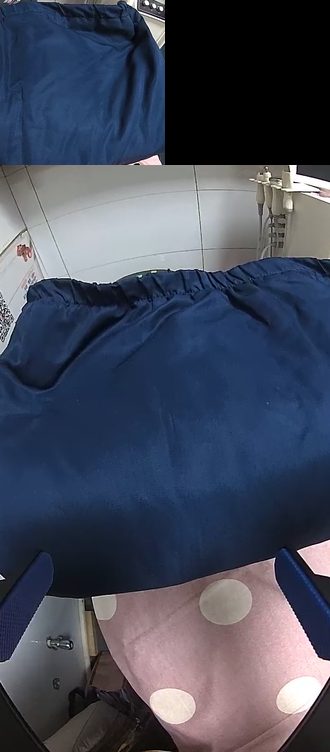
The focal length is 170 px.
Query: Depth of the spot at pixel 5,88 from the viewer? In meters, please. Tell me briefly.
Result: It's 0.200 meters away.
Query: Where along the depth axis is the spot at pixel 42,100, counting from the camera? In meters, please. Tell me briefly.
Result: Approximately 0.206 meters.
Query: I'd like the distance from the camera to the spot at pixel 21,128. In meters, please. Tell me briefly.
Result: 0.188 meters from the camera.
Query: For this image, determine the depth of the spot at pixel 67,25. In meters, please. Tell me briefly.
Result: 0.282 meters or so.
Query: How far does the spot at pixel 48,95 lie from the point of view of this shot? In meters, please. Tell me briefly.
Result: The spot at pixel 48,95 sits about 0.210 meters away.
Query: In this picture, how far from the camera is the spot at pixel 81,48? In meters, please. Tell me briefly.
Result: Around 0.264 meters.
Query: Give me the range from the camera to the spot at pixel 40,97. In meters, please. Tell me briefly.
Result: 0.207 meters from the camera.
